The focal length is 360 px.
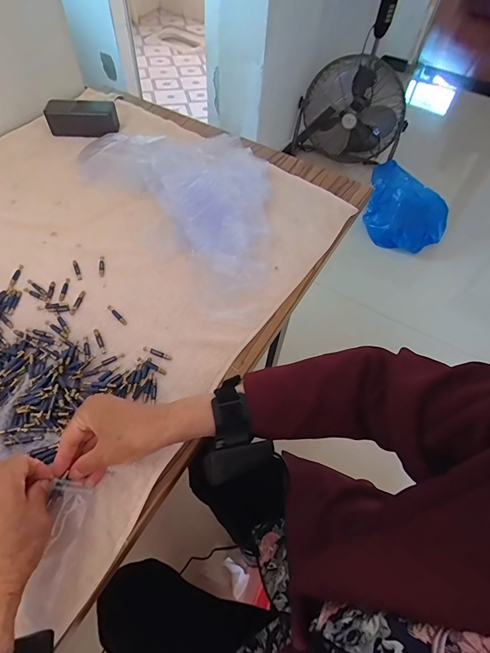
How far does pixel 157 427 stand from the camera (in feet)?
1.118

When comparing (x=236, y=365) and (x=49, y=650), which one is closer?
(x=49, y=650)

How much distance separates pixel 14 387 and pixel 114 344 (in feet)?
0.402

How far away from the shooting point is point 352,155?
6.629 ft

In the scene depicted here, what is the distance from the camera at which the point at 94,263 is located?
54.9 cm

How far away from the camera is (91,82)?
6.636ft

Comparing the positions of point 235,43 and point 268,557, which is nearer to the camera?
point 268,557

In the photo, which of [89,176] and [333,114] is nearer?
[89,176]

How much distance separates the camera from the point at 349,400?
1.195 ft

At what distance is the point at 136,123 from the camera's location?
2.506ft

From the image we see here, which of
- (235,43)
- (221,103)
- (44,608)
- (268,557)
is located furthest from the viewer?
(221,103)

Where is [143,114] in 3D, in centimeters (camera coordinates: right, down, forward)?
(-21.8, -45.6, 77.7)

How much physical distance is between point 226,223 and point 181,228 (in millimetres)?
69

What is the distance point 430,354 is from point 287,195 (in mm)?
1130

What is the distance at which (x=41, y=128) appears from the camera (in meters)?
0.717

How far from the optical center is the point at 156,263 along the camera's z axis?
0.559 metres

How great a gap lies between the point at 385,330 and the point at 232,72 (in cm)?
118.4

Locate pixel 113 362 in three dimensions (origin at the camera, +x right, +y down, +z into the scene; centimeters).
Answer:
(-16.7, 4.5, 45.9)

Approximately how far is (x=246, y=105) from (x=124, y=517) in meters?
1.618

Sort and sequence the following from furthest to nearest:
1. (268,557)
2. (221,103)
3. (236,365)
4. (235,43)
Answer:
(221,103) > (235,43) > (268,557) > (236,365)

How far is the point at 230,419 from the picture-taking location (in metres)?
0.358

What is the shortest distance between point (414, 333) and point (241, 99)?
1.189 metres

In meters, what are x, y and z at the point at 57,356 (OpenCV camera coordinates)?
(-0.237, 0.037, 0.456)
